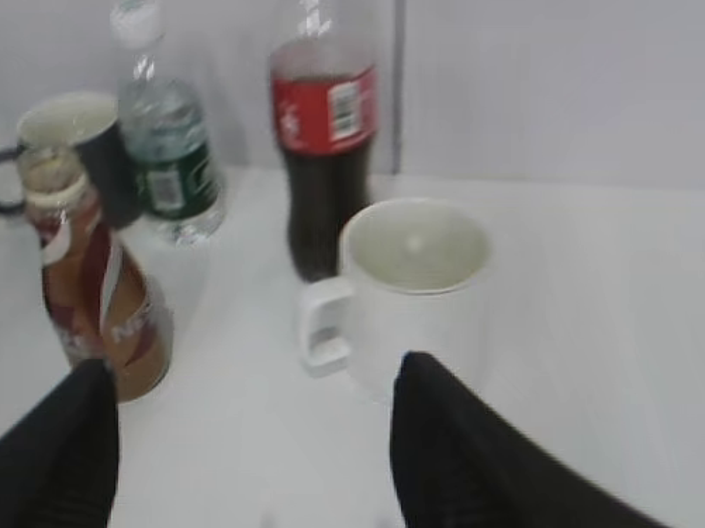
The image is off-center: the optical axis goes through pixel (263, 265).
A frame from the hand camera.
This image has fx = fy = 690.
1. Tell me the coordinates of the cup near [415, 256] in the camera's frame of reference, where the axes are x right, y down, z forward, in cm.
(8.8, -0.5, 39.8)
2. Find the bottle label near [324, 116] in the camera frame (x right, y down, z forward) and report its coordinates in cm.
(3.3, -8.1, 37.4)
